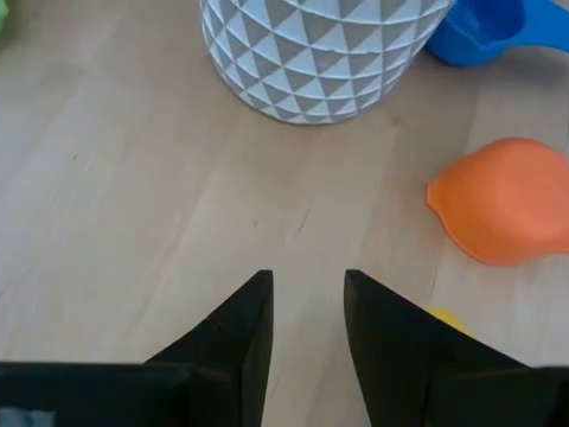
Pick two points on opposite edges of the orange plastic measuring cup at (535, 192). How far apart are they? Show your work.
Real span ≈ 6.4 cm
Edge pixels: (532, 138), (540, 256)
Span in the image = √((540 − 532)² + (256 − 138)²) = 118 px
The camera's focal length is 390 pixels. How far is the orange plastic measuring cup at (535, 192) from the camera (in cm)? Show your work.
Distance = focal length × real span ÷ span in the image = 390 × 6.4 ÷ 118 = 21.2 cm
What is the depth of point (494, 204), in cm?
19.9
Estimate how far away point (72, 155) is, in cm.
20.8
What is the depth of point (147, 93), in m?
0.226
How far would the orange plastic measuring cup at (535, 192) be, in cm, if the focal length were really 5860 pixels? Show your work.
Distance = focal length × real span ÷ span in the image = 5860 × 6.4 ÷ 118 = 317.8 cm
